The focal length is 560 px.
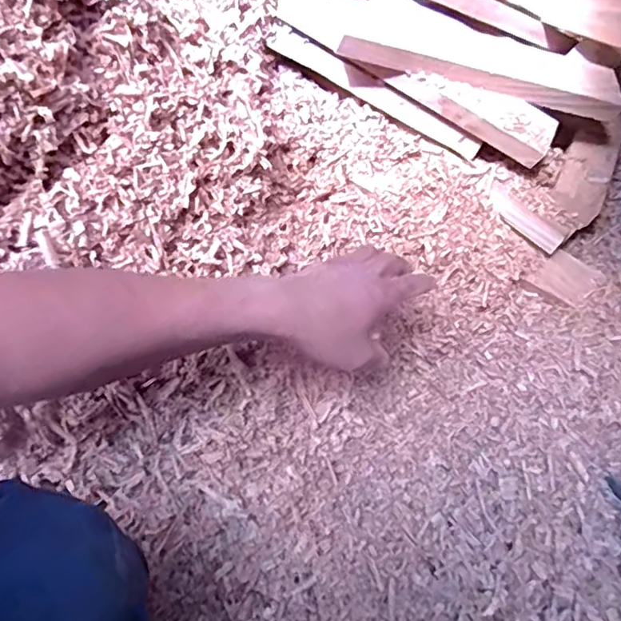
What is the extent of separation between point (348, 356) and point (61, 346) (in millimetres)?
203

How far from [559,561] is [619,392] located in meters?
0.189

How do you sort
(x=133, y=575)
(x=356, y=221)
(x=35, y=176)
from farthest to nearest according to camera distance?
(x=356, y=221) → (x=35, y=176) → (x=133, y=575)

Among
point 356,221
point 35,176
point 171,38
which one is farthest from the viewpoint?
point 356,221

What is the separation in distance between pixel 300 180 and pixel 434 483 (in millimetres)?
369

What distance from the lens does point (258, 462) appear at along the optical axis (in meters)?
0.543

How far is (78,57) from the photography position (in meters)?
0.479

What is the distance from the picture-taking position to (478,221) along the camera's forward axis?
2.231 feet

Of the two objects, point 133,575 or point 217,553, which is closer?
point 133,575

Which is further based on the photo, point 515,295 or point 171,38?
point 515,295

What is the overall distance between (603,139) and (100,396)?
28.34 inches

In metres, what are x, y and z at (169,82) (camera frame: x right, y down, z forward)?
(-0.138, -0.223, 0.536)

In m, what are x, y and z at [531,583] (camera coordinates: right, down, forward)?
(0.204, 0.251, 0.525)

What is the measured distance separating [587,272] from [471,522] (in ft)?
1.152

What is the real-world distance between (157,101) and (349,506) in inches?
16.98

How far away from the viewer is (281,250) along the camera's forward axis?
0.603 meters

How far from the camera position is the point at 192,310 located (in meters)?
0.355

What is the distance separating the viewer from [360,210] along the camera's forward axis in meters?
0.660

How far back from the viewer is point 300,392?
0.570 metres

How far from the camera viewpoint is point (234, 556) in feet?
1.694

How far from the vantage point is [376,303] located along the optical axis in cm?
43.8

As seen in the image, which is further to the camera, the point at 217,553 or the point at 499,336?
the point at 499,336

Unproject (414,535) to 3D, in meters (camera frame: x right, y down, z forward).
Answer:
(0.099, 0.214, 0.543)
